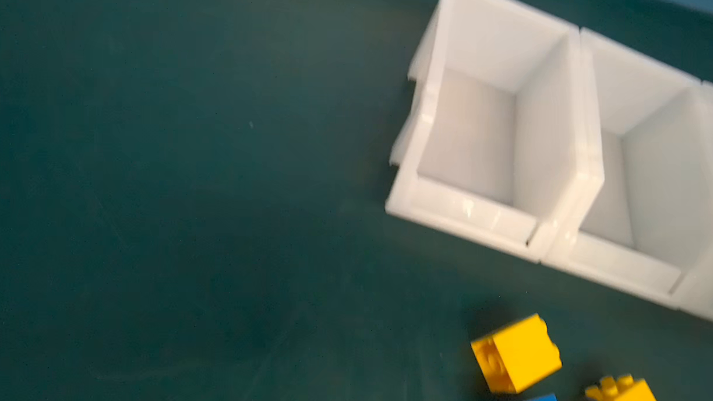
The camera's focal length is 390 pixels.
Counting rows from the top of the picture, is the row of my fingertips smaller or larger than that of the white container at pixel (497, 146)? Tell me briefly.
The row number is larger for the fingertips.
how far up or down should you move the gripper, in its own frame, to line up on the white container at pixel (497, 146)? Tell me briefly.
It's 5.3 centimeters down.
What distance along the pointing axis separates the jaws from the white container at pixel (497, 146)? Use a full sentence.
The forward distance from the fingertips along the tool axis to the white container at pixel (497, 146) is 26.0 centimeters.
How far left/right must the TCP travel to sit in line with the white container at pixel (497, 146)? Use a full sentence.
Compared with the fingertips, the white container at pixel (497, 146) sits off to the side by 10.7 centimeters right.
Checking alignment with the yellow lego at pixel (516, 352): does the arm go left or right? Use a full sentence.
To grasp the yellow lego at pixel (516, 352), the jaws have to slide right.
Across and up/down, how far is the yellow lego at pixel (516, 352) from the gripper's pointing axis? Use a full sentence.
It's 8.7 centimeters right and 11.7 centimeters down in the gripper's frame.
